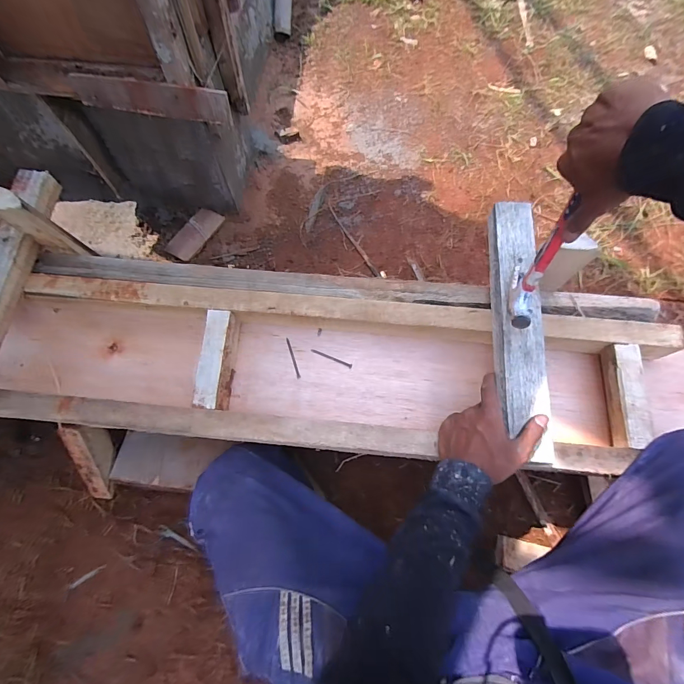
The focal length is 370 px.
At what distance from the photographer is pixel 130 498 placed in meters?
0.706

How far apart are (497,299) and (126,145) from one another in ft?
3.064

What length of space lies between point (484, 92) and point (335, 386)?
1273 mm

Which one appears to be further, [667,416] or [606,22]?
[606,22]

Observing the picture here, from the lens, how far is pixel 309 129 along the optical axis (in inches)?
49.84

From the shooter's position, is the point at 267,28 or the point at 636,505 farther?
the point at 267,28

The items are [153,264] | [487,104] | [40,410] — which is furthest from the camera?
[487,104]

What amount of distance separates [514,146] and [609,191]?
1019mm

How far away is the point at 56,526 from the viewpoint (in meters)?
0.673

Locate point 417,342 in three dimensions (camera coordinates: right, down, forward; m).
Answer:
(0.125, 0.000, 0.613)

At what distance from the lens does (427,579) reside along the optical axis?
355 mm

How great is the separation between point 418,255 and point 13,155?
3.707ft

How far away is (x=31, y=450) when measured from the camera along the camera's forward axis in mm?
774

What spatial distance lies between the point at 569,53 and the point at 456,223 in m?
0.956

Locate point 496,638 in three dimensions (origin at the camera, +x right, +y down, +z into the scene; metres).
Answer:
(0.169, 0.323, 0.405)

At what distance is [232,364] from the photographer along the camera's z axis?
1.994ft

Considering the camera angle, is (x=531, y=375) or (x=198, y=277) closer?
(x=531, y=375)

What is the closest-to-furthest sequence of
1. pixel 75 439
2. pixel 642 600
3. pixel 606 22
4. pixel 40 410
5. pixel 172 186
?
1. pixel 642 600
2. pixel 40 410
3. pixel 75 439
4. pixel 172 186
5. pixel 606 22

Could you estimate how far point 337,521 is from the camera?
19.98 inches

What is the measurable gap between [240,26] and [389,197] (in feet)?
2.389

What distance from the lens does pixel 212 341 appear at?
57.5cm

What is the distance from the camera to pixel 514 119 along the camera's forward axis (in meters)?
1.243

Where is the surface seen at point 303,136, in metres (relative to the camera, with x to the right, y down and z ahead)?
(-0.129, -0.685, 1.251)
